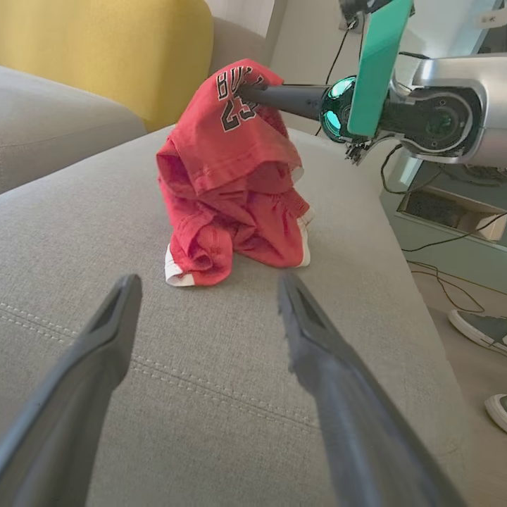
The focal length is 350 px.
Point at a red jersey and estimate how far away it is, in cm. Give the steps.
Location: (227, 175)
Opposite edges: (224, 67), (238, 254)
Apparent size = √((238 − 224)² + (254 − 67)²) = 188 px
True size ≈ 16.6 cm
Distance from the camera = focal length × true size ÷ apparent size = 350 × 16.6 ÷ 188 = 30.9 cm
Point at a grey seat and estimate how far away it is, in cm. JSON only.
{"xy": [51, 232], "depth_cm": 32.5}
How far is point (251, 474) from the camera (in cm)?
23.5
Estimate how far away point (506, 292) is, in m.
1.297
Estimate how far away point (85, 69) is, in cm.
96.0
